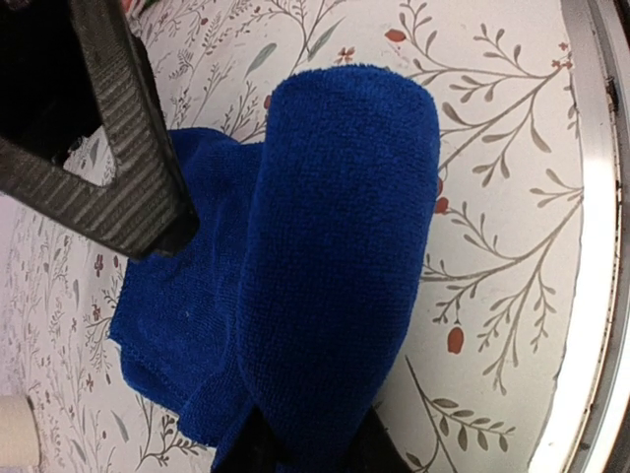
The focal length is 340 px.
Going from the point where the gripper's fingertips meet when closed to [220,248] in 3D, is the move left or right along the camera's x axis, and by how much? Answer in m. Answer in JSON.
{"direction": "left", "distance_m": 0.040}

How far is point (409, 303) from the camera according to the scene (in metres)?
0.074

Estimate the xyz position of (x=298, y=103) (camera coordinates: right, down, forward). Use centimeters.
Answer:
(-0.3, -2.9, 7.2)

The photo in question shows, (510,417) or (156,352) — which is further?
(156,352)

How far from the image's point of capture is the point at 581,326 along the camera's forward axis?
0.078m

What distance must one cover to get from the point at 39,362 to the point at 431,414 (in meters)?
0.398

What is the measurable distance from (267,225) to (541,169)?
0.091 metres

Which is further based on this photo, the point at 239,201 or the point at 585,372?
the point at 239,201

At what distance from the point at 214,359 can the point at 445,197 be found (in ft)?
0.376

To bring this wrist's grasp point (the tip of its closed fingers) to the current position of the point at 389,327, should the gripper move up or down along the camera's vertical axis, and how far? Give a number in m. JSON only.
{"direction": "up", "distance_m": 0.031}

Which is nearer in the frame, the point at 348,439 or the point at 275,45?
the point at 348,439

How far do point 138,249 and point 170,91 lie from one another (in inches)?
7.90

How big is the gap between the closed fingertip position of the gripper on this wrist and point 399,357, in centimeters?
3.3

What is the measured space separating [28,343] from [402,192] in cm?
47.0

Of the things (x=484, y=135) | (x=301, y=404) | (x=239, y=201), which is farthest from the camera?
(x=239, y=201)

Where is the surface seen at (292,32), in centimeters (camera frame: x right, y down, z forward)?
(-1.1, -11.1, 16.5)

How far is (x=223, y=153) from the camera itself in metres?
0.145

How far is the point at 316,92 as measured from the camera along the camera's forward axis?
2.80 inches

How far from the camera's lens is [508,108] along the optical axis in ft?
0.334

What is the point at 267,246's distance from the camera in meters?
0.071

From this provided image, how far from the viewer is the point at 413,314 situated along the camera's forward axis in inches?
4.17

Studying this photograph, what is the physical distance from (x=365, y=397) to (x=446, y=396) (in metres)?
0.043

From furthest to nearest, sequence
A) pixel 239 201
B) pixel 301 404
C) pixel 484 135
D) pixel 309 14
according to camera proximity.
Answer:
pixel 309 14 > pixel 239 201 > pixel 484 135 > pixel 301 404

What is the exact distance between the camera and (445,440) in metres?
0.090

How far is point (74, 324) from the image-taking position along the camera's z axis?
0.228 metres

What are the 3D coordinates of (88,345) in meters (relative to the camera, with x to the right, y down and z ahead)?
(-0.173, 0.088, 0.210)

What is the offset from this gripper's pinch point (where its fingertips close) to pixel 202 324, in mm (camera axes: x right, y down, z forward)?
(-49, -10, 47)
